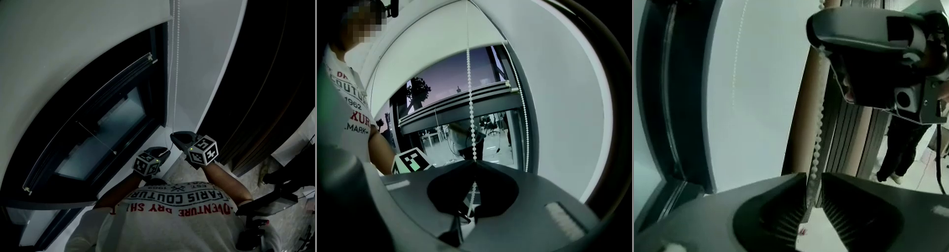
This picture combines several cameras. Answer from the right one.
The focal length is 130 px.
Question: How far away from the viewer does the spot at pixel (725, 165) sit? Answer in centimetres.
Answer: 42.0 centimetres

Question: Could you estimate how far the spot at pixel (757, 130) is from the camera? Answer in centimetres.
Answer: 37.7 centimetres

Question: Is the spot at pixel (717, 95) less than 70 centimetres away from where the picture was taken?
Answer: yes

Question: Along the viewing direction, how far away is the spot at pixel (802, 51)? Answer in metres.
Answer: 0.292 metres

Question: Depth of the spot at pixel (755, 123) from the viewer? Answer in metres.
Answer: 0.365 metres

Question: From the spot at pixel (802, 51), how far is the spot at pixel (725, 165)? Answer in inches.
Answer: 17.1 inches

